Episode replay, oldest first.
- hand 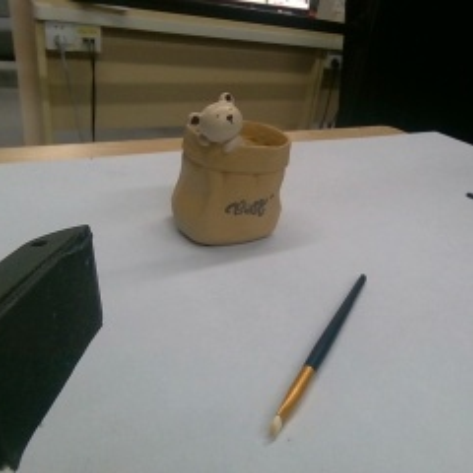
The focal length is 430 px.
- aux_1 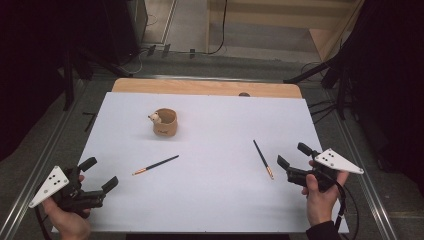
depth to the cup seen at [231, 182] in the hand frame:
292 mm
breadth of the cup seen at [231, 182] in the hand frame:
74 mm
